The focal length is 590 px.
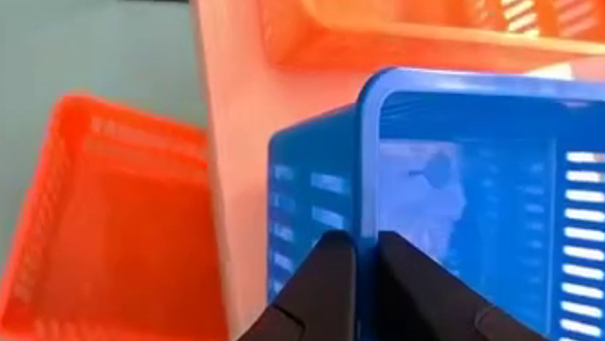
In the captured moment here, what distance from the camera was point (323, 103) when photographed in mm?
228

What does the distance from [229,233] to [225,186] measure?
0.053ft

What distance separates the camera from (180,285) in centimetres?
32.8

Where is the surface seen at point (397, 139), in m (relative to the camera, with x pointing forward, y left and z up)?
(0.172, -0.028, 0.009)

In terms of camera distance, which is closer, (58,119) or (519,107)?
(519,107)

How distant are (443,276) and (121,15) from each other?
31.8 cm

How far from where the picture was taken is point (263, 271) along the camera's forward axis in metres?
0.20

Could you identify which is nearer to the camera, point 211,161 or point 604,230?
point 604,230

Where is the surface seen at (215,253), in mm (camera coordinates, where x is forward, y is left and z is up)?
(341, 50, -47)

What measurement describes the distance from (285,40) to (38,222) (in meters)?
0.15

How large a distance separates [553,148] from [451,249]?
4.5 cm

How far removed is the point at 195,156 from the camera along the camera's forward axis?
0.32 metres

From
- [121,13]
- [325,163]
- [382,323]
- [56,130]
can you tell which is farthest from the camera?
[121,13]

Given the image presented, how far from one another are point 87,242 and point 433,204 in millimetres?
205

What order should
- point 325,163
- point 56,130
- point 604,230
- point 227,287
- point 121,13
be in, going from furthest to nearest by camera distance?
point 121,13 → point 56,130 → point 227,287 → point 604,230 → point 325,163

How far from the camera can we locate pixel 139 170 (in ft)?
1.07

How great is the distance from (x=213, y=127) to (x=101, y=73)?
0.540 ft

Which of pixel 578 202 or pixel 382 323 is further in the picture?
pixel 578 202

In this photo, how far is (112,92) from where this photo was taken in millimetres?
344

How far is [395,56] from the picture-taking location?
8.23 inches

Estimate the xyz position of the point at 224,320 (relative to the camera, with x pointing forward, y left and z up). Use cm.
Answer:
(33.0, 4.3, -8.3)

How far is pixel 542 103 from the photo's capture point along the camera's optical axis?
12.8 centimetres

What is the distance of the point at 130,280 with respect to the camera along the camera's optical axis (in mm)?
318
